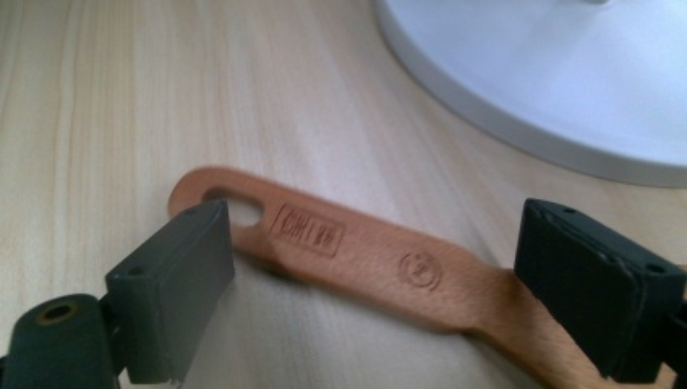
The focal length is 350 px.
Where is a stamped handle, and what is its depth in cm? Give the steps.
Position in the image: (344, 252)
Endpoints: (392, 310), (423, 236)
Size in pixels = sqrt((423 - 392)**2 + (310 - 236)**2) = 80 px
True size ~ 2.3 cm
Distance from the camera = focal length * true size / size in pixels = 350 * 2.3 / 80 = 10.1 cm
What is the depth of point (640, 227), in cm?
11.6
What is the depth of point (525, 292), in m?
0.09
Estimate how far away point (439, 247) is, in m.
0.10
